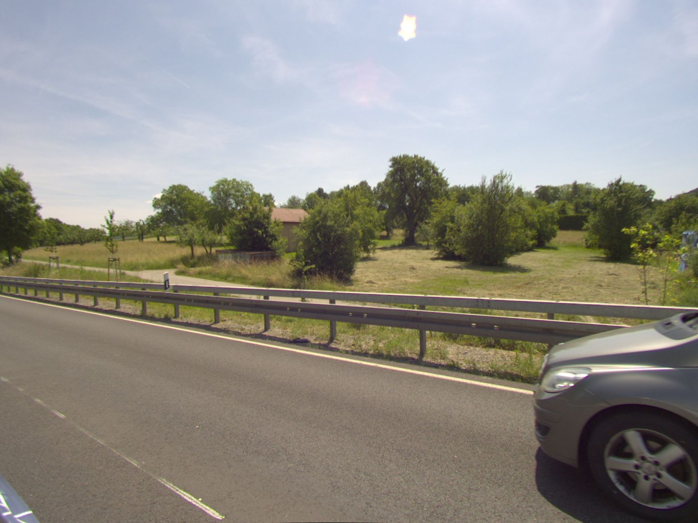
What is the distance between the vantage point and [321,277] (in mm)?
28069

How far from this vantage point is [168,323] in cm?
1147

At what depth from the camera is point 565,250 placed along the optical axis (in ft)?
211

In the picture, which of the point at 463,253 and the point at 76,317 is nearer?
the point at 76,317

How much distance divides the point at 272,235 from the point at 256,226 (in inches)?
58.6

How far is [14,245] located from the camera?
44528mm

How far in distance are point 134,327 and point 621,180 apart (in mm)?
49102

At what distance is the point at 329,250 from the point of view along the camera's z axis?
28043mm

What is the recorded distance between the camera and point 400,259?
4759cm

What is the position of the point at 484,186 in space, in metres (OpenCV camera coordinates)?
(11.76, -6.38, 38.30)

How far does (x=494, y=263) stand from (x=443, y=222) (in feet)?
27.5

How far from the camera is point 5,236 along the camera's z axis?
44.2 m

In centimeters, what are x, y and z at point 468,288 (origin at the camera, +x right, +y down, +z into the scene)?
(705, 155, 2604)

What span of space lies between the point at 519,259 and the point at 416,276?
64.1 ft

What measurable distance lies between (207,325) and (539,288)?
20.8 metres

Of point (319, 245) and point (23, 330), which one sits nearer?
point (23, 330)

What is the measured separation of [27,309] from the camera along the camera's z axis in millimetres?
16097

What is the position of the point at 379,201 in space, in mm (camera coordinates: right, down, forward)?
(5341, -10303, 76562)

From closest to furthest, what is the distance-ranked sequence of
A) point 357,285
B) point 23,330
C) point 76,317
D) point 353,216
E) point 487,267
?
point 23,330
point 76,317
point 357,285
point 353,216
point 487,267

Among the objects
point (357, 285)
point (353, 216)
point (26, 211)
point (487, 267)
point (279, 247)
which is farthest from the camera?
point (26, 211)

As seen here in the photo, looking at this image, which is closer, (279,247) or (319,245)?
(319,245)

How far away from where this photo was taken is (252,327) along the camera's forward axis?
10.9m

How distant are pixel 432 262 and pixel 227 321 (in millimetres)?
33648
